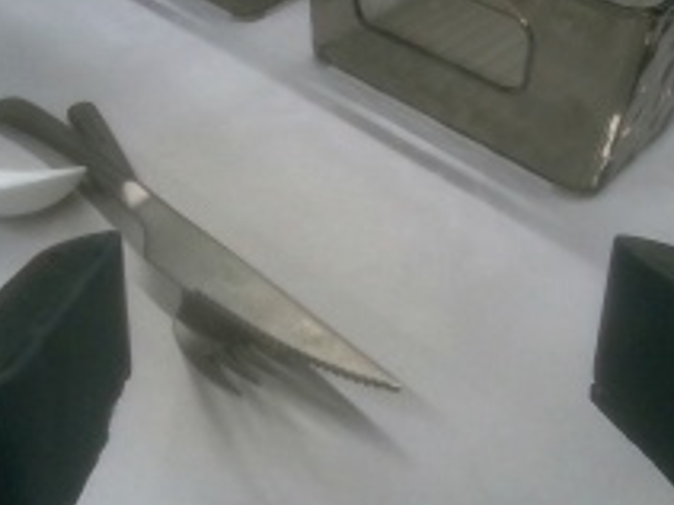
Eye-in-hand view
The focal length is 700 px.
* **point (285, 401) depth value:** 8.2 inches
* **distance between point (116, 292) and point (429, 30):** 8.2 inches
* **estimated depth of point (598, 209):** 10.3 inches
